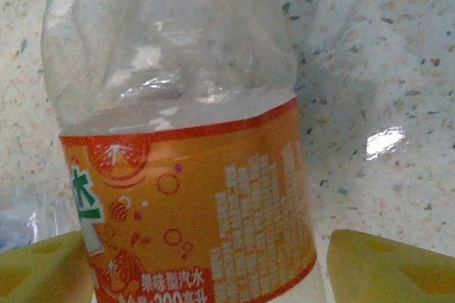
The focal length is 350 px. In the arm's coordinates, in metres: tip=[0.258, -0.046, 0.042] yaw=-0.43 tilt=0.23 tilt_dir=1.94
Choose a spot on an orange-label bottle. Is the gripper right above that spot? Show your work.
Orange-label bottle: at (188, 194)
Spot straight below the gripper: (211, 247)
Gap right in the image ≈ -0.002 m
Gap up in the image ≈ 0.026 m
Image right, in the arm's axes = (cos(yaw), sin(yaw)) = (cos(-0.43), sin(-0.43)) = (0.909, -0.417)
Image up, in the arm's axes = (-sin(yaw), cos(yaw)) = (0.417, 0.909)
Move = gap right × image right + gap up × image up = -0.002 × (0.909, -0.417) + 0.026 × (0.417, 0.909) = (0.009, 0.024) m
Goal = tip + move = (0.258, -0.046) + (0.009, 0.024) = (0.267, -0.022) m
Length of the move = √(0.009² + 0.024²) = 0.026 m
Lined up (within 0.02 m)? 0.026 ≥ 0.02, so no
